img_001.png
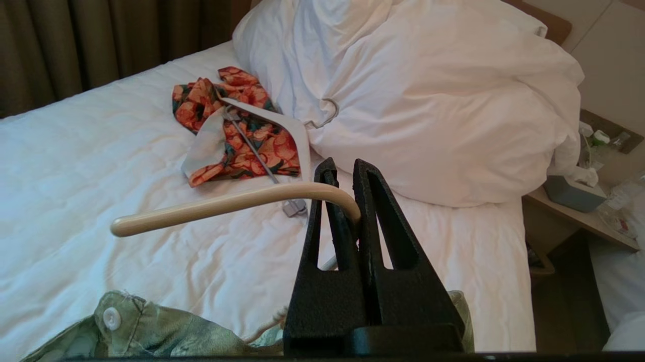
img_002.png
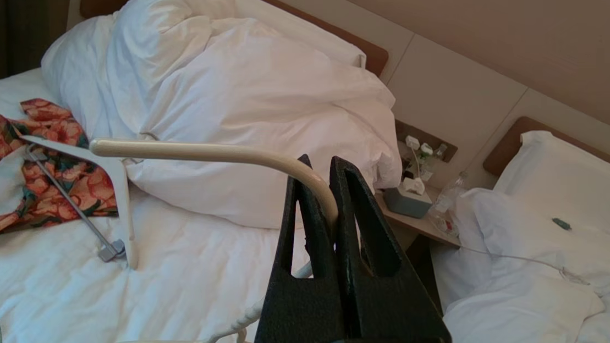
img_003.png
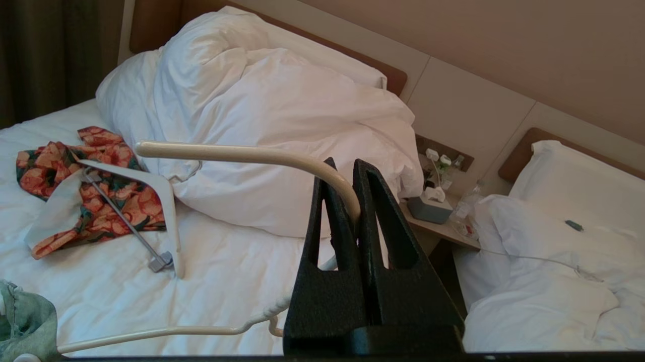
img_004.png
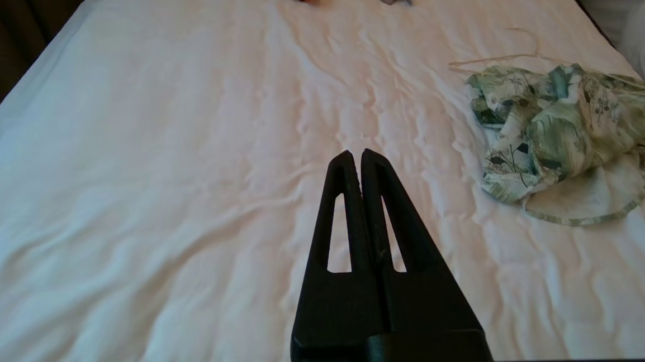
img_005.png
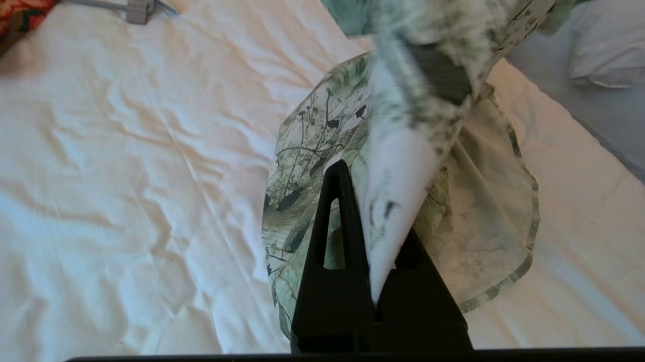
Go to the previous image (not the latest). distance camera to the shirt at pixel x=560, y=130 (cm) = 49.2
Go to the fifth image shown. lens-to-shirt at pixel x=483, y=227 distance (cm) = 36.6
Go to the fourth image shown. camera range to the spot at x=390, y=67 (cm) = 67.2
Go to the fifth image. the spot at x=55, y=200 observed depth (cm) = 33.0
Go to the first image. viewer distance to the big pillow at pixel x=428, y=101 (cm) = 76.6
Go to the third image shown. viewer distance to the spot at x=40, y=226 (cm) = 67.8
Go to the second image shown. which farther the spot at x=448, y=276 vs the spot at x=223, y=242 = spot at x=448, y=276
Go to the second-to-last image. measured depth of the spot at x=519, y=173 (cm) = 47.9
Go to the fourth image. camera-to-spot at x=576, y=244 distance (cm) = 46.9
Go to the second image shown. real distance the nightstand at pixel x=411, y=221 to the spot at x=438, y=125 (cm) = 51.1
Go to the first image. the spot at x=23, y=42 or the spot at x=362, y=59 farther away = spot at x=23, y=42
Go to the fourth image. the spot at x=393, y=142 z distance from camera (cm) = 54.6
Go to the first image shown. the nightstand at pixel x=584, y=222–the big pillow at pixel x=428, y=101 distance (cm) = 89.1
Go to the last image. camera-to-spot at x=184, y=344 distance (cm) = 27.9
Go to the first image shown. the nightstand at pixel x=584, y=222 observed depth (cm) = 118.3
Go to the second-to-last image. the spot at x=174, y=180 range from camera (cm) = 42.5
